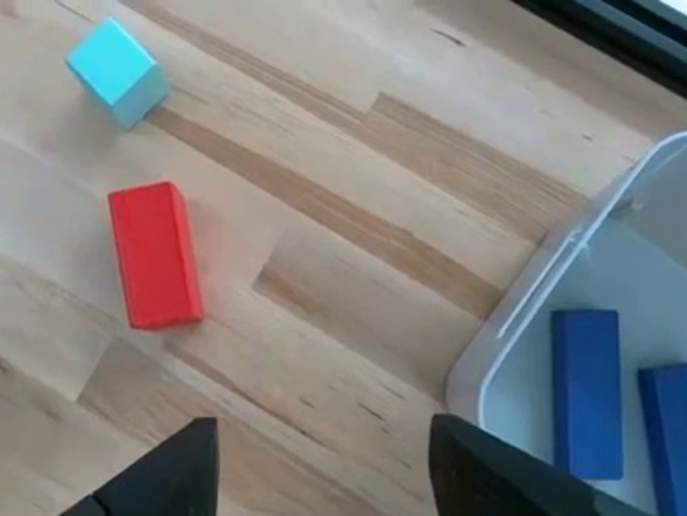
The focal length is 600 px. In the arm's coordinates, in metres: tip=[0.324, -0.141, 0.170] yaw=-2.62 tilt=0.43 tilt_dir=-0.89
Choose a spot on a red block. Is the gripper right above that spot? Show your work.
Red block: pixel (155, 252)
Going straight down, the gripper lands at: (325, 399)
Offset right in the image ~ -0.073 m
Offset up in the image ~ 0.065 m
Image right, in the arm's axes = (cos(yaw), sin(yaw)) = (cos(-2.62), sin(-2.62)) = (-0.867, -0.498)
Image up, in the arm's axes = (-sin(yaw), cos(yaw)) = (0.498, -0.867)
Move = offset right * image right + offset up * image up = -0.073 * (-0.867, -0.498) + 0.065 * (0.498, -0.867) = (0.096, -0.020) m
Target = tip + move = (0.324, -0.141) + (0.096, -0.020) = (0.420, -0.161) m
Length of the move = sqrt(0.096**2 + (-0.020)**2) = 0.098 m
Lined up (within 0.02 m)? 0.098 >= 0.02, so no
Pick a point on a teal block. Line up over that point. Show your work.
Teal block: pixel (118, 69)
Going straight down, the gripper lands at: (325, 399)
Offset right in the image ~ -0.091 m
Offset up in the image ~ 0.147 m
Image right, in the arm's axes = (cos(yaw), sin(yaw)) = (cos(-2.62), sin(-2.62)) = (-0.867, -0.498)
Image up, in the arm's axes = (-sin(yaw), cos(yaw)) = (0.498, -0.867)
Move = offset right * image right + offset up * image up = -0.091 * (-0.867, -0.498) + 0.147 * (0.498, -0.867) = (0.152, -0.082) m
Target = tip + move = (0.324, -0.141) + (0.152, -0.082) = (0.476, -0.223) m
Length of the move = sqrt(0.152**2 + (-0.082)**2) = 0.173 m
Lined up before moving (within 0.02 m)? 0.173 >= 0.02, so no
